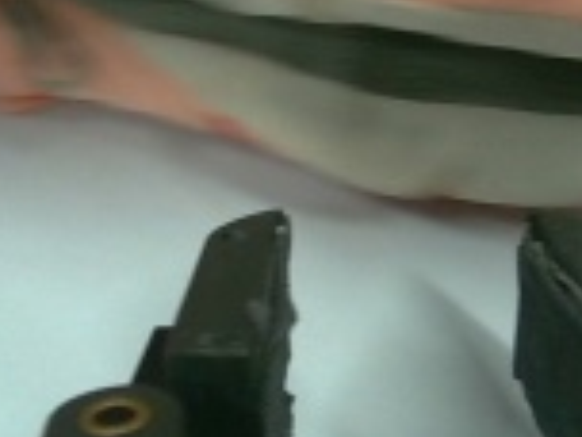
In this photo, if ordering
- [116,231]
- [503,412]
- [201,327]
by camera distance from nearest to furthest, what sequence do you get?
[201,327] < [503,412] < [116,231]

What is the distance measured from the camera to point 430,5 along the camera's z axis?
0.327 ft

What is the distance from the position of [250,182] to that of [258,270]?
63mm

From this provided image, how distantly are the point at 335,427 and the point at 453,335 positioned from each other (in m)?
0.02

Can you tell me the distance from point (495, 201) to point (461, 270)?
0.01 meters

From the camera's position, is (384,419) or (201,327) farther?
(384,419)

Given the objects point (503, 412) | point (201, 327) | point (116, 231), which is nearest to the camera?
point (201, 327)

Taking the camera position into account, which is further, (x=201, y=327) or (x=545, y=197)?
(x=545, y=197)

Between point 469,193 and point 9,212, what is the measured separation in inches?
3.18

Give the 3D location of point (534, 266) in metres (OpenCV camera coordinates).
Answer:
(0.027, 0.005, 0.090)

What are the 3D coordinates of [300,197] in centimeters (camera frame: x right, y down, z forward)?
(0.2, -0.4, 14.4)

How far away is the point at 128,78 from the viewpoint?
0.14 meters

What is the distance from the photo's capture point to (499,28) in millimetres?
99

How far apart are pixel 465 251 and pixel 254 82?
0.04 m

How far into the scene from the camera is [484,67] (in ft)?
0.38

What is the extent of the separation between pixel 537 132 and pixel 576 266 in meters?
0.04

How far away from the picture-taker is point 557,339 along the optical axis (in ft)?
0.27

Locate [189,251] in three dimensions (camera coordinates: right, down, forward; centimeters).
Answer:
(-1.7, 0.6, 14.2)

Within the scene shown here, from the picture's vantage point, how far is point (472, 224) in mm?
137

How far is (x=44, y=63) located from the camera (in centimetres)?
14.3

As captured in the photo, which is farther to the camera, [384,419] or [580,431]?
[384,419]

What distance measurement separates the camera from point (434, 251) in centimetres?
13.5

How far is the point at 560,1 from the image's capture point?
93mm
